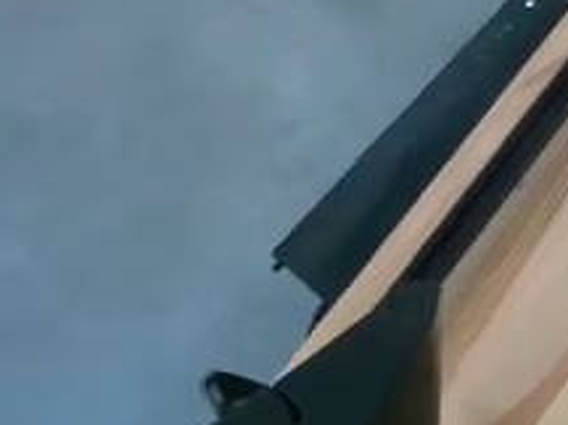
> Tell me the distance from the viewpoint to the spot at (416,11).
about 1.563 meters
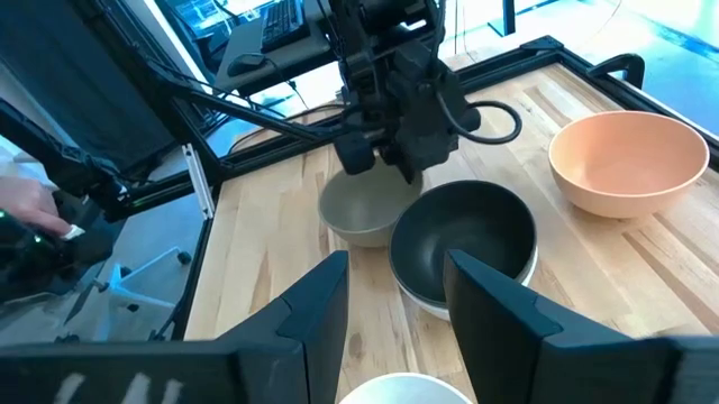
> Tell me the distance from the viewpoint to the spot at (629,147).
about 0.454 meters
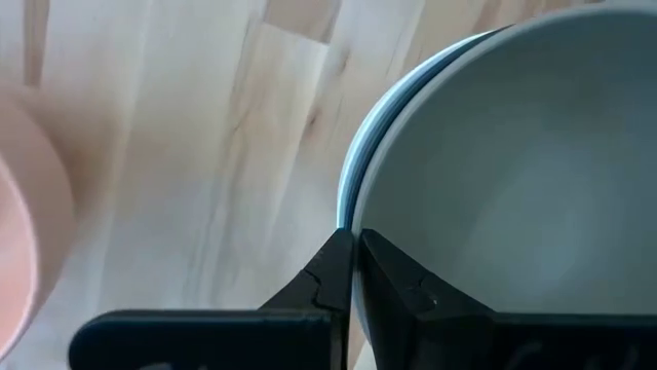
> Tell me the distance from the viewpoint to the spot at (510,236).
about 0.138 meters
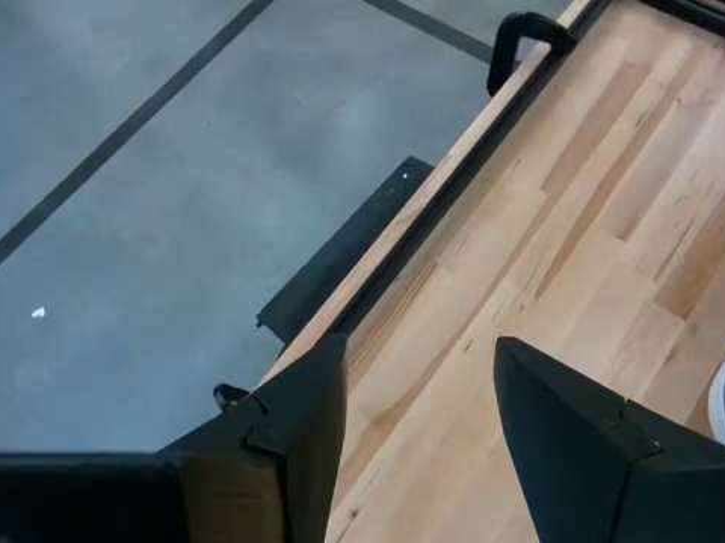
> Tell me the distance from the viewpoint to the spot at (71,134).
about 1.774 meters
